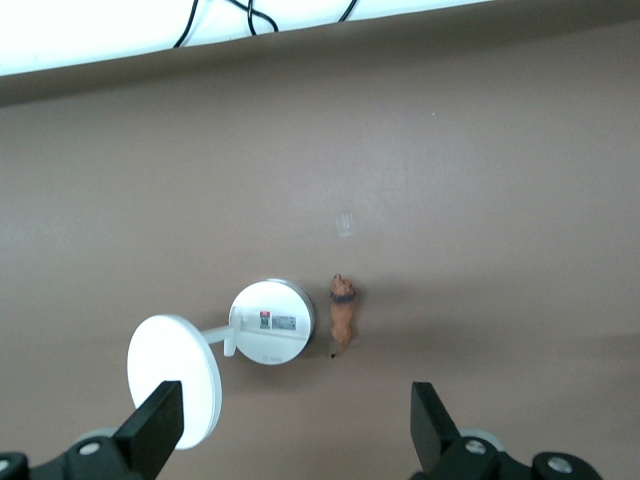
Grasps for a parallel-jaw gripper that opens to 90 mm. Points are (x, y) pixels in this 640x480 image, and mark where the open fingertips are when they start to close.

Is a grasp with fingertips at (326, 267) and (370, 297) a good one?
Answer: Yes

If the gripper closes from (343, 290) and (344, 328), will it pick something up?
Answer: No

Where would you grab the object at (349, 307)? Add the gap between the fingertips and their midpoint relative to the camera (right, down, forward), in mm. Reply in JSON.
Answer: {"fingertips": [[325, 308], [363, 309]], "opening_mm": 51, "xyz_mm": [28, 86, 513]}

